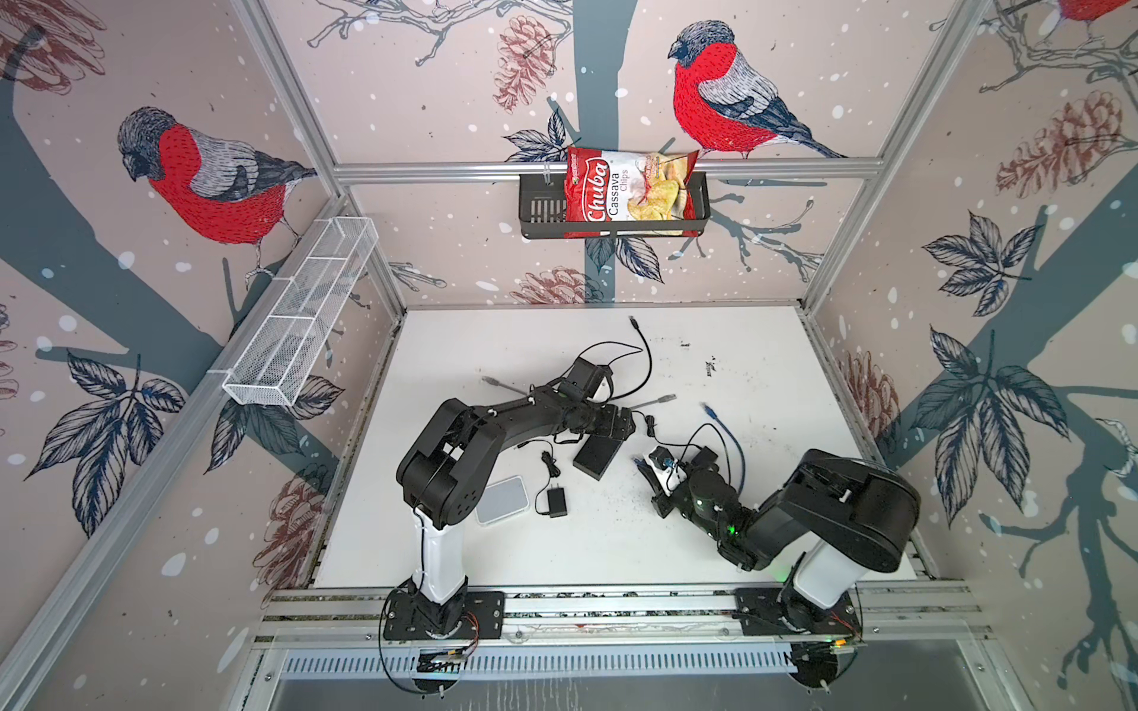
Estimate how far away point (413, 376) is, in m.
1.090
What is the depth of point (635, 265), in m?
1.210
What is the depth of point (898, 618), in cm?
74.4
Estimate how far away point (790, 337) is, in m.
1.187
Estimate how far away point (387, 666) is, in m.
0.698
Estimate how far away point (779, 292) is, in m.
1.268
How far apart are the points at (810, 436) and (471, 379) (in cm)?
81.5
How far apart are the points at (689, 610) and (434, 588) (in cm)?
44.3
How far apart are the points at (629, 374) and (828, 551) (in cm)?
60.9
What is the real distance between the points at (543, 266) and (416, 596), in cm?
82.5
